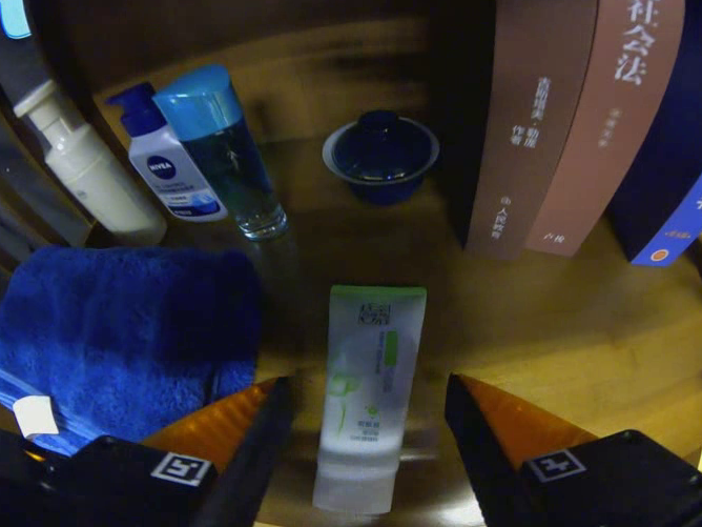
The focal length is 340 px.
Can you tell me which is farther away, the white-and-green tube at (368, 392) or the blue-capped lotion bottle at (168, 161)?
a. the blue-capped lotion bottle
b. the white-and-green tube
a.
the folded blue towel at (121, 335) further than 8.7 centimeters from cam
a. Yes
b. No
a.
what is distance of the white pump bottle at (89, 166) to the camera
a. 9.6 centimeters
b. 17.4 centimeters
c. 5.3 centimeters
b.
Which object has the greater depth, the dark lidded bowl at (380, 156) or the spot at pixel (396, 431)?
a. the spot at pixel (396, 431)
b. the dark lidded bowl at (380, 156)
b.
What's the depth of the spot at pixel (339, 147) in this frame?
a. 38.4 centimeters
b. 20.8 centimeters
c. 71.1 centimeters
b.
